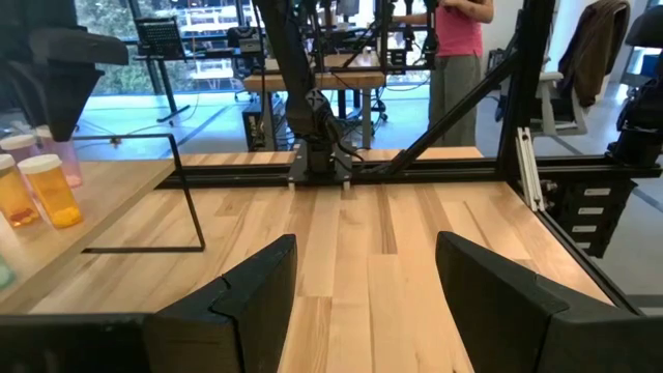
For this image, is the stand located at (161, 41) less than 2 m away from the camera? No
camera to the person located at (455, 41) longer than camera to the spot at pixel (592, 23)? No
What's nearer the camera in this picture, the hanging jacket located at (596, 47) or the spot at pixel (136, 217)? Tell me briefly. The spot at pixel (136, 217) is nearer.
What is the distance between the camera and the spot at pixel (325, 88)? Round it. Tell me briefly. About 1.9 m from the camera.
